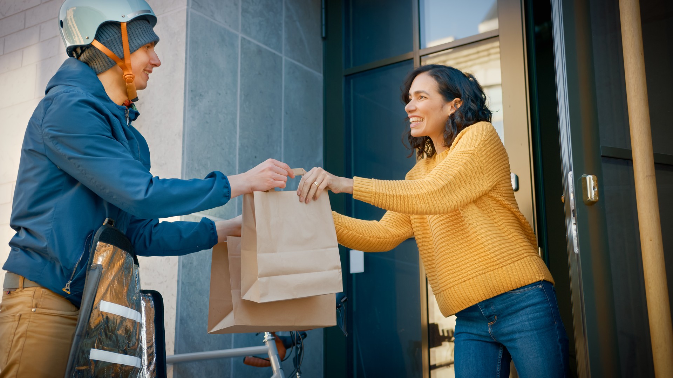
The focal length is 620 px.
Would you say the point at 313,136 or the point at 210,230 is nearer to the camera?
the point at 210,230

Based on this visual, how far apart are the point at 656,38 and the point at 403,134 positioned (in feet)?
3.28

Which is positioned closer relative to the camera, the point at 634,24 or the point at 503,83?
the point at 634,24

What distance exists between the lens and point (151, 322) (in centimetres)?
193

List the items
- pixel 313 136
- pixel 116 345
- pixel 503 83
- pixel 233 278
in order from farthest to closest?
pixel 313 136, pixel 503 83, pixel 233 278, pixel 116 345

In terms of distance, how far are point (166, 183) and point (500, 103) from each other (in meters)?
1.95

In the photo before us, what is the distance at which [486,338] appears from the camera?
2.00 metres

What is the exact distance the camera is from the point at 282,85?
11.8 ft

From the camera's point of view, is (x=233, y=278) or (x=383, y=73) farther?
(x=383, y=73)

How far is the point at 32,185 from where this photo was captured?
1.63m

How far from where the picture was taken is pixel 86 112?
163 centimetres

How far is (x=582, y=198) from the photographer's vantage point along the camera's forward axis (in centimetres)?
201

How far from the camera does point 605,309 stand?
1.97 m

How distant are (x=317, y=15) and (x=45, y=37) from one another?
1590 millimetres

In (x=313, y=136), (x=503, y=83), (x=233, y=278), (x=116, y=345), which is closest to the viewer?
(x=116, y=345)

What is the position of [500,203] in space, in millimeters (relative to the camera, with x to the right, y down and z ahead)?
(550, 49, 2070)

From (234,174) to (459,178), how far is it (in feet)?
5.03

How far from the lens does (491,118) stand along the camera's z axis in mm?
3020

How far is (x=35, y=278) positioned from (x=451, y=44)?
244 centimetres

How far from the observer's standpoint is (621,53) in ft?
7.09

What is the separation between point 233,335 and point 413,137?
1.34 metres

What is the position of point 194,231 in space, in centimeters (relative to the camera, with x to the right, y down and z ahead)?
(-48, 14, 207)

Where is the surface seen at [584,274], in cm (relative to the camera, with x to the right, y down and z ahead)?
(79, 27, 196)
